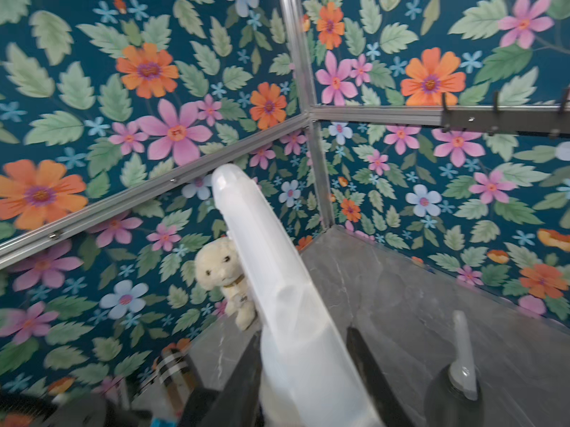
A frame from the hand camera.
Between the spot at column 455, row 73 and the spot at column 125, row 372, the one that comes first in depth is the spot at column 455, row 73.
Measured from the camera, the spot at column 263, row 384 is 80 millimeters away.
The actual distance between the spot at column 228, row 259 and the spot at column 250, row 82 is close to 416 millimeters.
